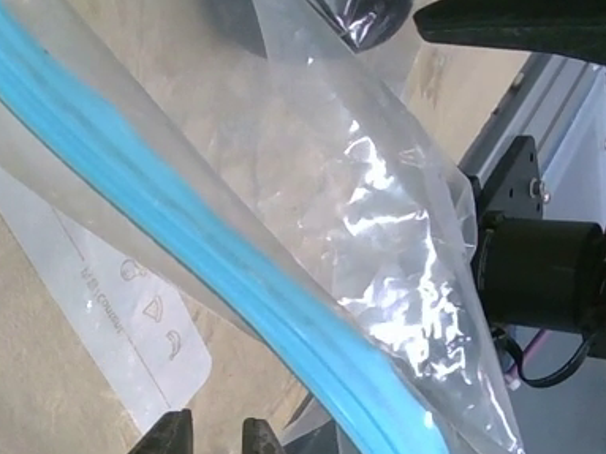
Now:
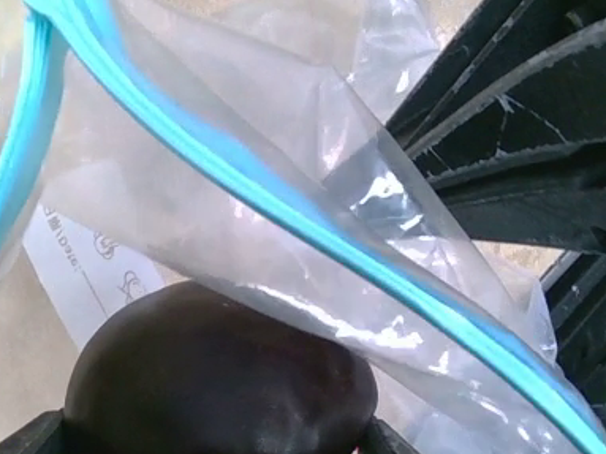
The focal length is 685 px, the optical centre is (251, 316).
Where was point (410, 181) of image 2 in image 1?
moved
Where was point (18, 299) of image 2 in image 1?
out of view
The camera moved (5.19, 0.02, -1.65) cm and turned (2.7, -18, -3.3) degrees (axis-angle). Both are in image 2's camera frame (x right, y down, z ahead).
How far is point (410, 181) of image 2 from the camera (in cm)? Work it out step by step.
In image 1: it moved, so can't triangulate
Depth by eye ≈ 14.9 cm
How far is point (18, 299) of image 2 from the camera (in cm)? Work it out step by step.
In image 1: out of view, so can't triangulate
Depth by eye ≈ 20.1 cm
